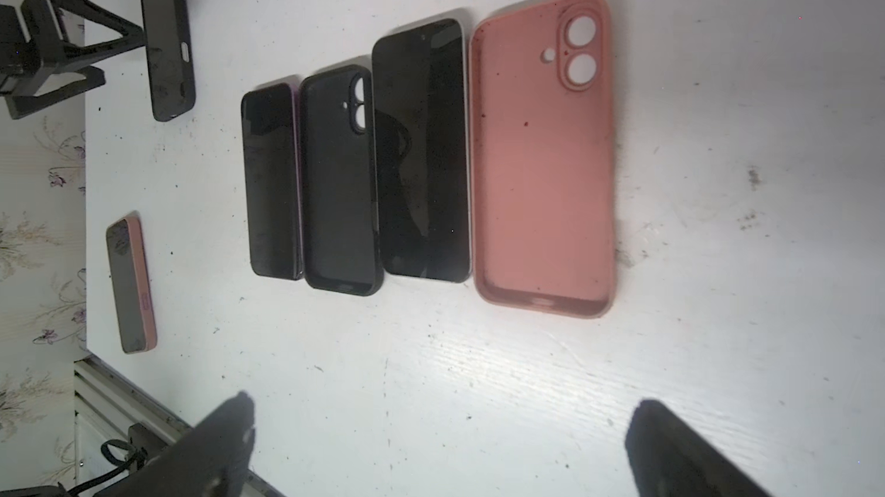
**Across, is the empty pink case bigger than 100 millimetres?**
No

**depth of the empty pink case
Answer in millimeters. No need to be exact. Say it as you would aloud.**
Two hundred eleven millimetres

